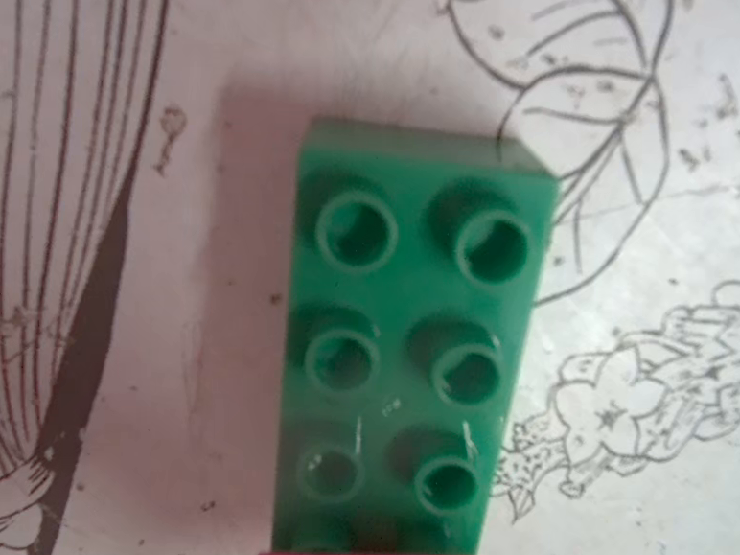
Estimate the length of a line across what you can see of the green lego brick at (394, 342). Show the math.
True span ~ 3.0 cm
Edge pixels: (288, 333), (522, 353)
Span in pixels = sqrt((522 - 288)**2 + (353 - 333)**2) = 235 px
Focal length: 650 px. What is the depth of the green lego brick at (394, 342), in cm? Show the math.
Depth = focal length * true span / span in pixels = 650 * 3.0 / 235 = 8.3 cm
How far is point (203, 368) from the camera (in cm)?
10.9
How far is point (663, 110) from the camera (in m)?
0.092
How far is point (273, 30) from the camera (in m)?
0.088
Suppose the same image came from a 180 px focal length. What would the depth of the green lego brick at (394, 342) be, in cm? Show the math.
Depth = focal length * true span / span in pixels = 180 * 3.0 / 235 = 2.3 cm
